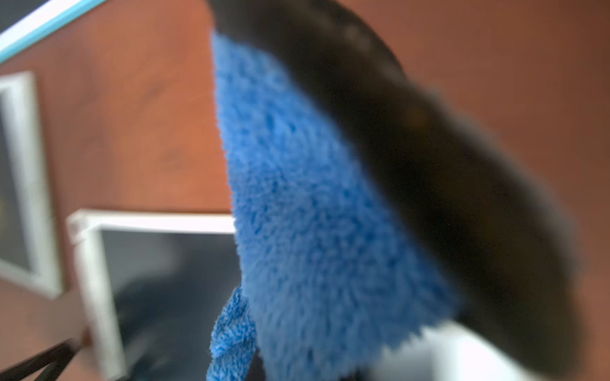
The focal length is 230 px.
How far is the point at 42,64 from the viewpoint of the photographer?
0.152 m

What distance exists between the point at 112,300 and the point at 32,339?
124mm

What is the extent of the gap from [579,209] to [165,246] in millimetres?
189

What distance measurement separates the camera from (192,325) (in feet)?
0.471

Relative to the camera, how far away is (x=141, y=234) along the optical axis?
0.146 meters

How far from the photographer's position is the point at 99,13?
131 mm

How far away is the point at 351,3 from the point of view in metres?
0.090

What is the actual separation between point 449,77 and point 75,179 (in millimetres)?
222

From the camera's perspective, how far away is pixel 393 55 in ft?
0.295

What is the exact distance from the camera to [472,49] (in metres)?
0.080

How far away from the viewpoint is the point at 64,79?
5.82 inches

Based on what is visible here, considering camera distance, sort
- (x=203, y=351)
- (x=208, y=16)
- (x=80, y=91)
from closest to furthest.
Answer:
(x=203, y=351), (x=208, y=16), (x=80, y=91)

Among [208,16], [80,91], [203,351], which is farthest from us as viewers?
[80,91]

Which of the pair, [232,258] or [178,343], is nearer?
[232,258]

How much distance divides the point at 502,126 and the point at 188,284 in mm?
167

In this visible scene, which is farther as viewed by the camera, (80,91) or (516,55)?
(80,91)

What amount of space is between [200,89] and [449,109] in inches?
4.43

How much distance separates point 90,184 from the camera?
0.154 meters

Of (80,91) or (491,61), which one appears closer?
(491,61)

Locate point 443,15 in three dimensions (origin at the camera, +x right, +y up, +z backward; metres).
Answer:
(0.049, 0.057, -0.081)

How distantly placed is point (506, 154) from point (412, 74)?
0.141ft

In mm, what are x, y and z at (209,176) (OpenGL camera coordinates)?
(-51, 7, -124)

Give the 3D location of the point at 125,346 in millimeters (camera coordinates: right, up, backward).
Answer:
(-127, -104, -167)
